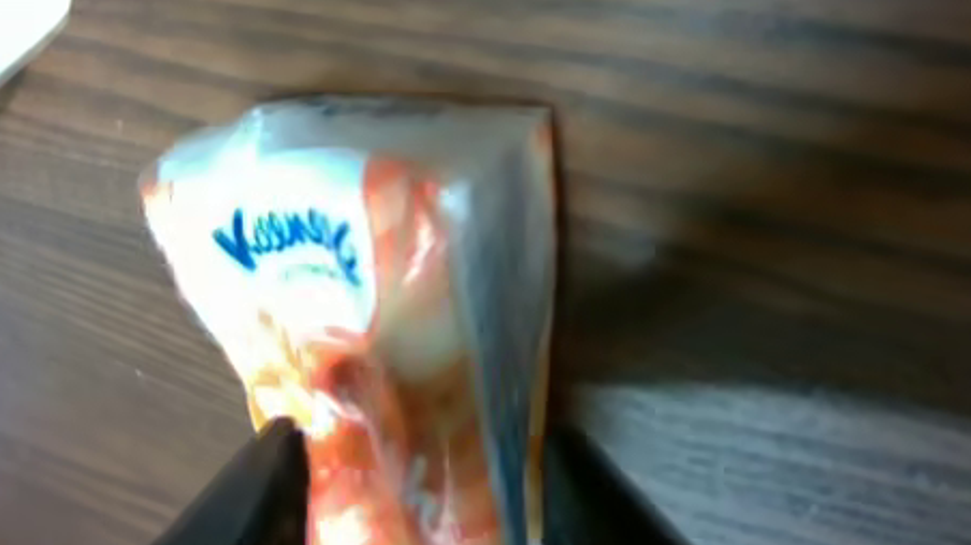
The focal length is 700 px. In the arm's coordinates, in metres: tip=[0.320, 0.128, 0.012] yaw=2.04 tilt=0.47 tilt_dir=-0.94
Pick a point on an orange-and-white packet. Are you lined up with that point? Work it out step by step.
Orange-and-white packet: pixel (385, 333)
Spot straight below the gripper: (441, 455)
Error right in the image: about -0.003 m
Error up in the image: about 0.026 m
Image right, in the arm's axes = (cos(yaw), sin(yaw)) = (cos(2.04), sin(2.04)) = (-0.452, 0.892)
Image up, in the arm's axes = (-sin(yaw), cos(yaw)) = (-0.892, -0.452)
Move = error right * image right + error up * image up = -0.003 * (-0.452, 0.892) + 0.026 * (-0.892, -0.452) = (-0.022, -0.014) m
Target = tip + move = (0.320, 0.128) + (-0.022, -0.014) = (0.298, 0.114) m
Length of the move = sqrt((-0.022)^2 + (-0.014)^2) = 0.026 m
Lined up (within 0.02 m)? 0.026 >= 0.02, so no
